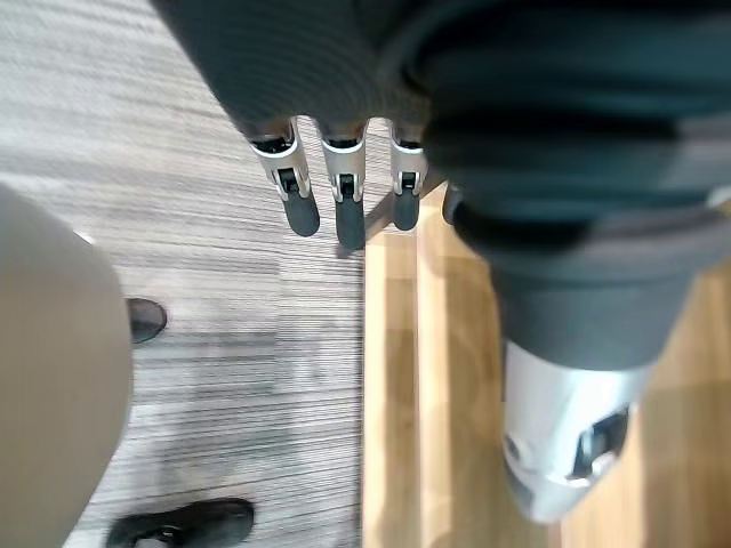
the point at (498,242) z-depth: 6.1 cm
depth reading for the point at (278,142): 11.2 cm
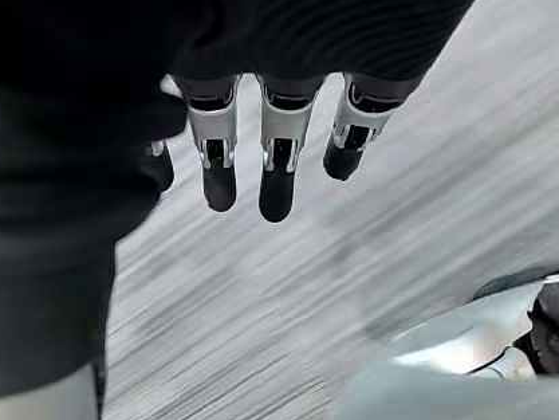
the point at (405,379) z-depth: 16.8 cm
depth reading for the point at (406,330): 50.1 cm
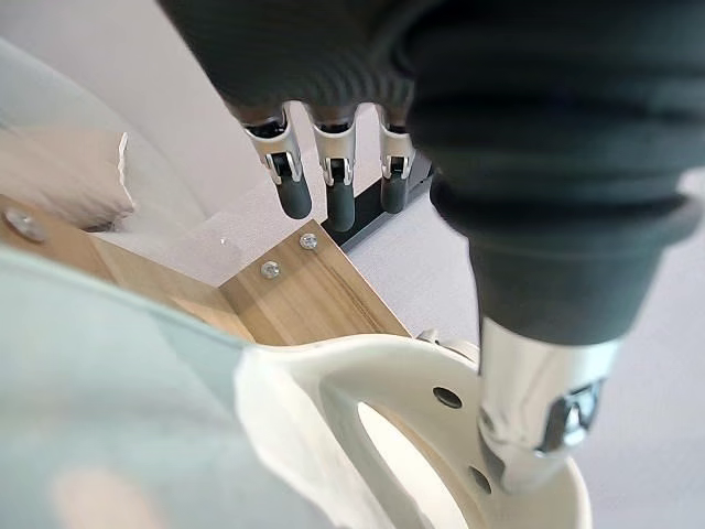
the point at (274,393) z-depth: 9.8 cm
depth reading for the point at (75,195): 56.5 cm
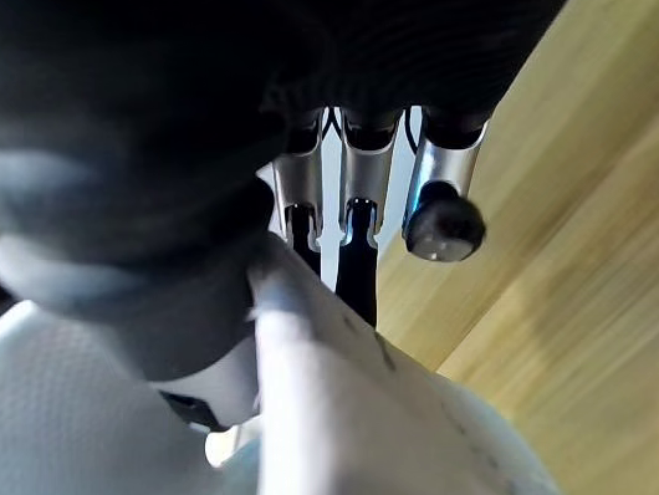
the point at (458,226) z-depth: 11.8 cm
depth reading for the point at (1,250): 5.6 cm
